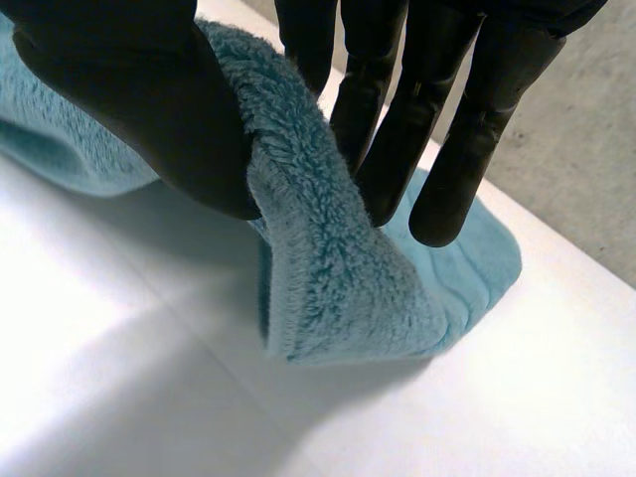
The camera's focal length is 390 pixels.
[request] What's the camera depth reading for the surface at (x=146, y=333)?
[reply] 9.7 in
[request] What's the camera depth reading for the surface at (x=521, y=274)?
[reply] 18.0 in
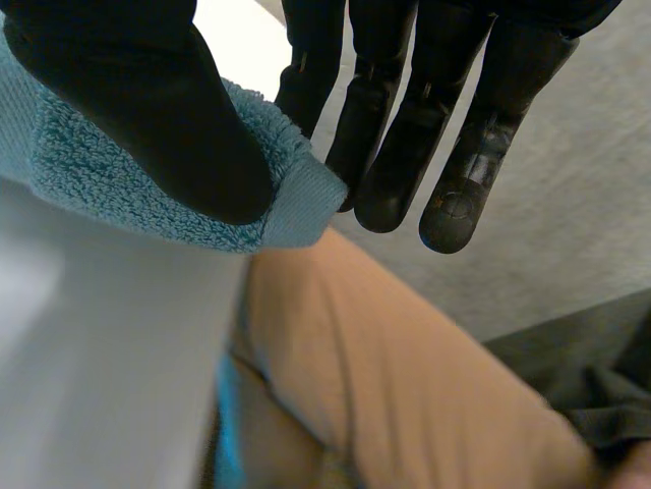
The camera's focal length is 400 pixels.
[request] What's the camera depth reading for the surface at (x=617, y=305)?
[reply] 33.5 in
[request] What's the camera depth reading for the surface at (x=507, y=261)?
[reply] 33.5 in
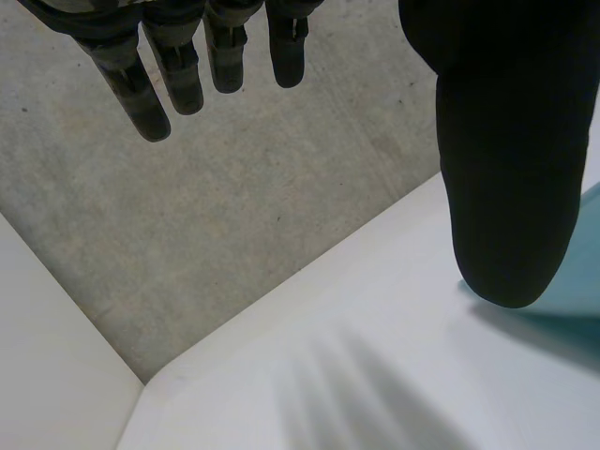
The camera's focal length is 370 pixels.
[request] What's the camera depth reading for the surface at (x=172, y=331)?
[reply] 25.4 in
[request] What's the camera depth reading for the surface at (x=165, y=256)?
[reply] 24.9 in
